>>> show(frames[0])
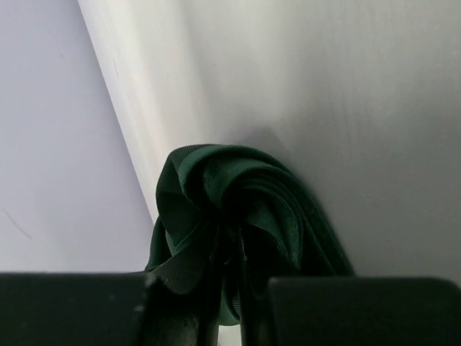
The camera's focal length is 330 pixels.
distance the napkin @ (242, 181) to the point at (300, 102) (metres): 0.033
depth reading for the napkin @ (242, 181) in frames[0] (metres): 0.107
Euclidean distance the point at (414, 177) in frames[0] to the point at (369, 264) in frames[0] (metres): 0.030
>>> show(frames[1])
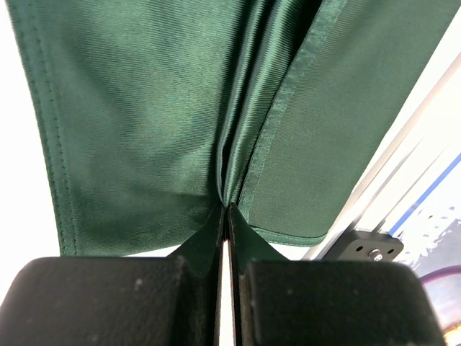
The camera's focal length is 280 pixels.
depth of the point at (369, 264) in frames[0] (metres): 0.082
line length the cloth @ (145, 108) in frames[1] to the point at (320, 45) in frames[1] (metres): 0.077
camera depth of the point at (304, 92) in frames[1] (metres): 0.127
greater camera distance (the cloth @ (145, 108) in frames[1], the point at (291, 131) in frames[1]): point at (291, 131) in frames[1]
